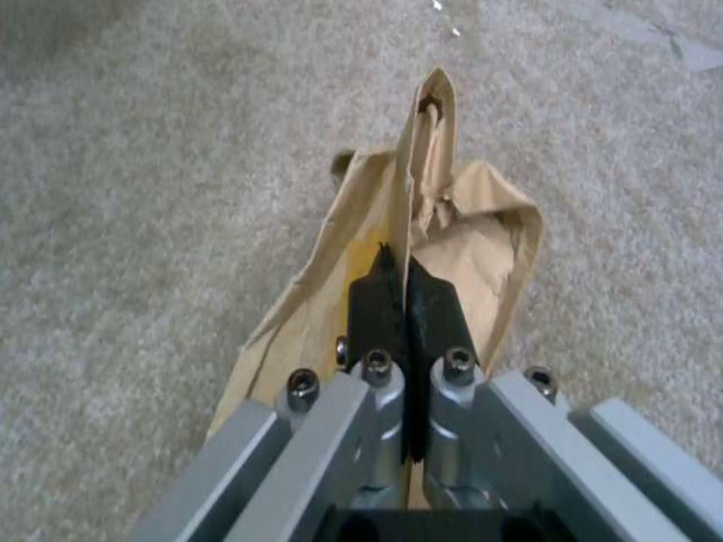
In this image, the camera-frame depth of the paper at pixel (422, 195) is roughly 0.16 m.
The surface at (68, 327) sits 0.15 m from the camera.
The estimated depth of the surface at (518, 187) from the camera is 0.22 m.
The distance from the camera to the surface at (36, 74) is 0.21 m.
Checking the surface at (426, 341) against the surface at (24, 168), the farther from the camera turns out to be the surface at (24, 168).
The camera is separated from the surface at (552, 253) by 0.20 m.
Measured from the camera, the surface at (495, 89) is 0.26 m away.
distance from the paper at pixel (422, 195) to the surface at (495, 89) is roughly 0.15 m
